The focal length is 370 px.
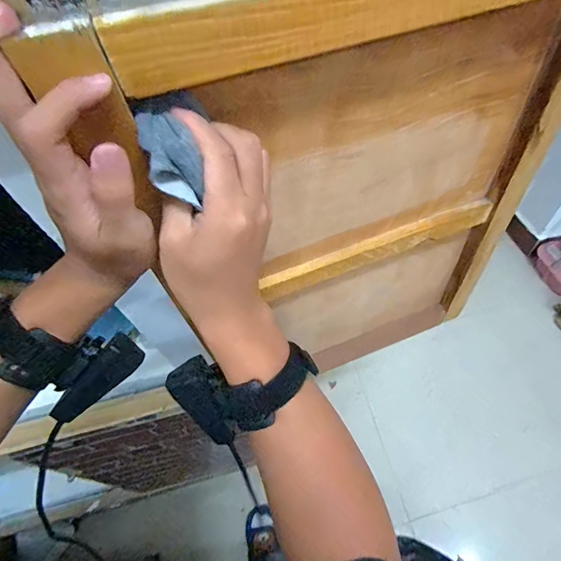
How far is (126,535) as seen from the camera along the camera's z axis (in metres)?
1.241

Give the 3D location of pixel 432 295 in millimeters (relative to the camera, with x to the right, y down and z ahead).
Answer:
(251, 23, 582)

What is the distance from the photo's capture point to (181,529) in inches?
49.41

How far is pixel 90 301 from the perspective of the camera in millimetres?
266

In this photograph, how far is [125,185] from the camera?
210mm

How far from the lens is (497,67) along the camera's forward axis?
0.935ft

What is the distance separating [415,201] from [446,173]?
4.2 centimetres

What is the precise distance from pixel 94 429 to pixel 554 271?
1.690 m

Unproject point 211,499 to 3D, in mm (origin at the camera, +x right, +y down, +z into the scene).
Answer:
(-217, 725, 1285)

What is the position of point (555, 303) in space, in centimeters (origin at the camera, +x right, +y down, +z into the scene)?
(115.0, 9.2, 144.2)

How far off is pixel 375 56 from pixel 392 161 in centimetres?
10.3

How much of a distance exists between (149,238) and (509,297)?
1.707 metres

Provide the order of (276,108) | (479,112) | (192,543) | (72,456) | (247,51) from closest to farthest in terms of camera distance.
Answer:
(247,51)
(276,108)
(479,112)
(72,456)
(192,543)

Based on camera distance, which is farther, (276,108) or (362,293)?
(362,293)

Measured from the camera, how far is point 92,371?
0.297 m

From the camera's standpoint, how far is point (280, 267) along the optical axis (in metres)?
0.406

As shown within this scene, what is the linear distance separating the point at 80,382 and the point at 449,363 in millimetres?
1489

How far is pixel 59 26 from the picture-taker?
17.8cm

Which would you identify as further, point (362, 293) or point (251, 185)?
point (362, 293)

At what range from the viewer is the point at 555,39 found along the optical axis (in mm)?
281

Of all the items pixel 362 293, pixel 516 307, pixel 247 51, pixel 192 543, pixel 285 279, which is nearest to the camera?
pixel 247 51

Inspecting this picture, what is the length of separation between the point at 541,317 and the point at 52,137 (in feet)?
5.782

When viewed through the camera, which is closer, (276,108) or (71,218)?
(71,218)
